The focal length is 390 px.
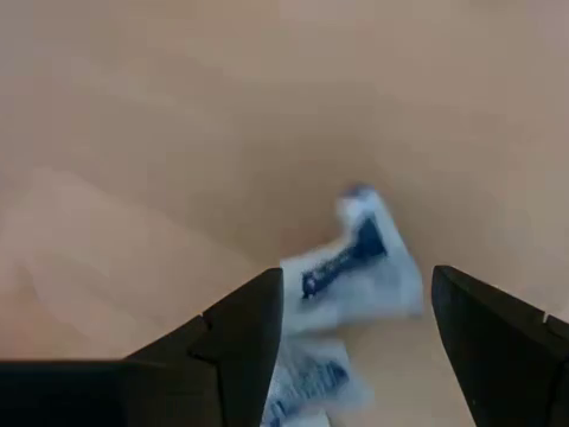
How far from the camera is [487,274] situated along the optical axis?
117 millimetres

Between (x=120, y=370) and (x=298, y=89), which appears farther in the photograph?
(x=298, y=89)

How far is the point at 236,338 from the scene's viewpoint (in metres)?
0.066

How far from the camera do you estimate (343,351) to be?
0.121m

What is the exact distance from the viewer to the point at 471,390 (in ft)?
0.264

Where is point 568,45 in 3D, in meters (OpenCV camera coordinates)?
(0.084, -0.050, 0.106)

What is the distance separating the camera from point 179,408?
47mm

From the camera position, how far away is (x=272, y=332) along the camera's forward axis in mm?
90

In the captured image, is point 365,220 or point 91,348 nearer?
point 365,220

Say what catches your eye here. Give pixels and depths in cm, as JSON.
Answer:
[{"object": "crumpled white packet", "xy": [353, 267], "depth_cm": 11.4}]

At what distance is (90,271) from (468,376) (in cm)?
11.7

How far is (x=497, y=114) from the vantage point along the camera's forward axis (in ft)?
0.364

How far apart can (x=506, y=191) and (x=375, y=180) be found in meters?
0.041

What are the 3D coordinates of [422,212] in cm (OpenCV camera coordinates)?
(4.3, 0.0, 11.7)

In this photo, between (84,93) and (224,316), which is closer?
(224,316)

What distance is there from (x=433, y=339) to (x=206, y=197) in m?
0.087

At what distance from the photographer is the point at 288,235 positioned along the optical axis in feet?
0.402

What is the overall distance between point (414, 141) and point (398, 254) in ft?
0.114
